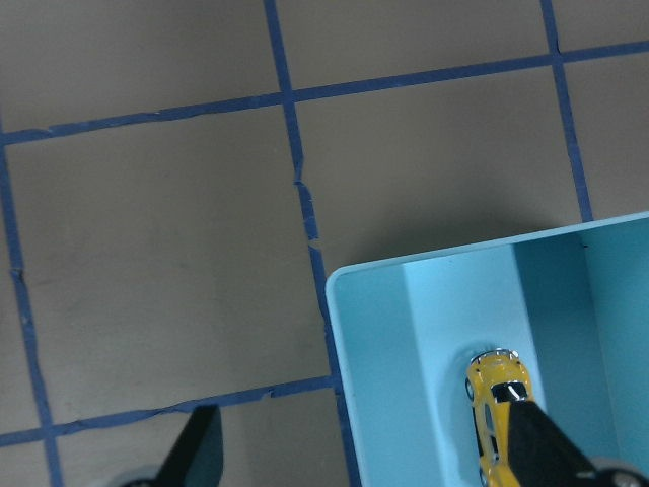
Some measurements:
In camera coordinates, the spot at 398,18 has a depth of 40 cm.
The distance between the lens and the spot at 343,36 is 40 cm.
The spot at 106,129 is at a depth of 39 cm.
